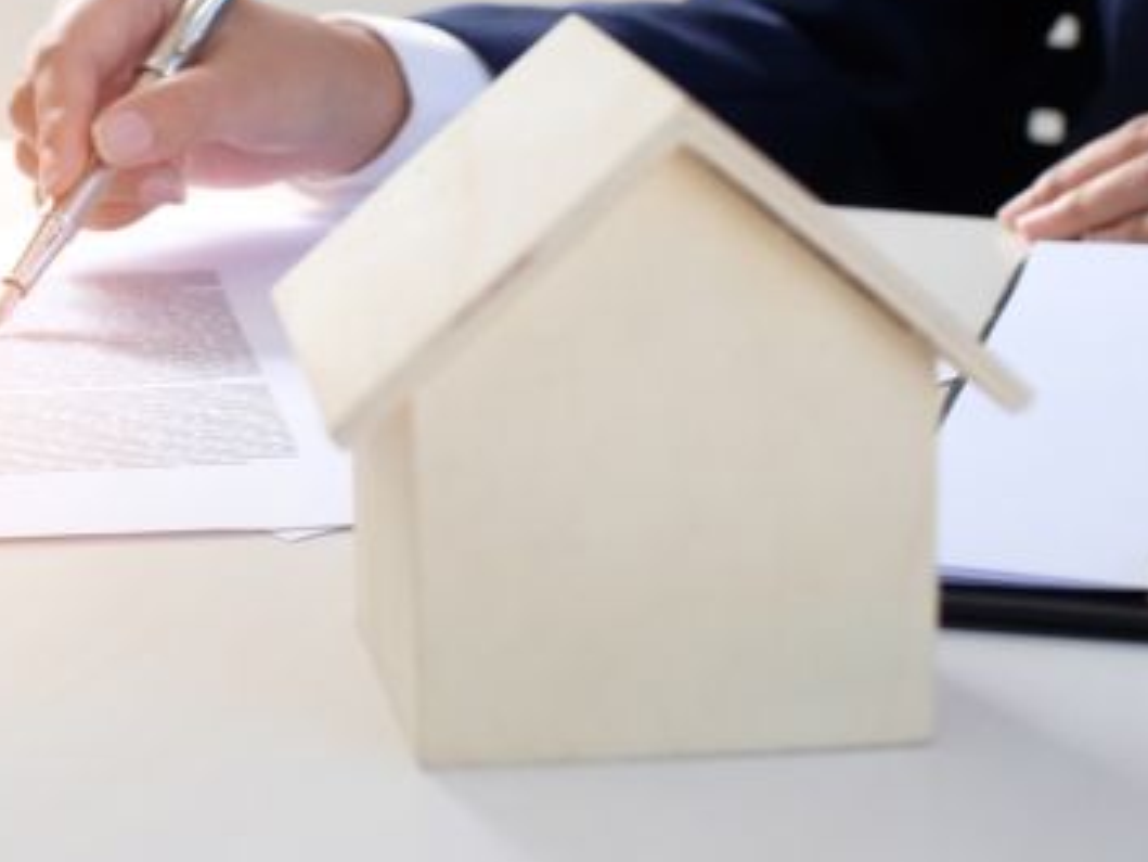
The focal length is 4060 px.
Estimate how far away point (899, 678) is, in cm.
85.4
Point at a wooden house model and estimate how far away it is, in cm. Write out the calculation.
Pixel: (629, 431)
Opposite edges: (466, 112), (791, 743)
Size in the image = √((791 - 466)² + (743 - 112)²) = 710 px
True size ≈ 14.7 cm
Depth = focal length × true size / size in the image = 4060 × 14.7 / 710 = 84.1 cm
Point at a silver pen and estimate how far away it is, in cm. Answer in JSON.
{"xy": [154, 69], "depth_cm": 122.1}
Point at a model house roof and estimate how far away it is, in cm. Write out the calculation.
Pixel: (544, 216)
Opposite edges: (278, 287), (811, 196)
Size in the image = √((811 - 278)² + (287 - 196)²) = 541 px
True size ≈ 11.4 cm
Depth = focal length × true size / size in the image = 4060 × 11.4 / 541 = 85.6 cm
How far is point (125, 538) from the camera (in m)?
0.97
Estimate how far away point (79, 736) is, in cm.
87.0
